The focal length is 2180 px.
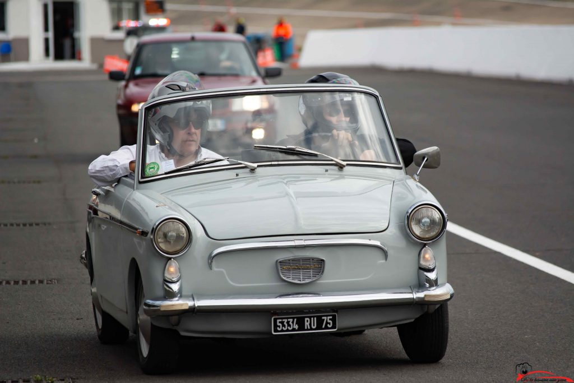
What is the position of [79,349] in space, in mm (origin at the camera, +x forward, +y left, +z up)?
(12983, 1237, -938)

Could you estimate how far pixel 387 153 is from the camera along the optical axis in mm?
12875

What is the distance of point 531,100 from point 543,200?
78.6 feet

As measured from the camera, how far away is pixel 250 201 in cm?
1128

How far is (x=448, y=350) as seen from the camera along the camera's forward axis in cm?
1243

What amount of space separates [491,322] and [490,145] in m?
21.7

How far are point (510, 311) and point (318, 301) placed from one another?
418cm

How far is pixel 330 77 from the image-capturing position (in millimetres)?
14428

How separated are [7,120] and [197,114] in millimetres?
33855

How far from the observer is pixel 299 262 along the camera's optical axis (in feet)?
35.5

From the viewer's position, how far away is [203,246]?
10777 millimetres

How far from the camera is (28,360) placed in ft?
40.3

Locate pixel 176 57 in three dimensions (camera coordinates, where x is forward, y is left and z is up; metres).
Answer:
(31.88, 1.62, 1.96)

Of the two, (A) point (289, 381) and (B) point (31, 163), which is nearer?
(A) point (289, 381)

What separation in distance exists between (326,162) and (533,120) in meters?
29.7

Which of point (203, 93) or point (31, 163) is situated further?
point (31, 163)

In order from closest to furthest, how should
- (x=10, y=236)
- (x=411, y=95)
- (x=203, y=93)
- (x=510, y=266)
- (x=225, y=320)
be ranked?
(x=225, y=320), (x=203, y=93), (x=510, y=266), (x=10, y=236), (x=411, y=95)

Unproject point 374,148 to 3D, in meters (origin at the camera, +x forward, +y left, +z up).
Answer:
(12.87, -0.52, 0.25)

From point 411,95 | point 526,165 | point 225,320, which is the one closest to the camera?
point 225,320

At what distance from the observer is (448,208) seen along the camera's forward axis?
79.7 ft

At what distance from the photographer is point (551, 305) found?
14943mm

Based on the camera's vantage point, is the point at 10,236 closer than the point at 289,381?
No

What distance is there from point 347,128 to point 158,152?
1.13 m
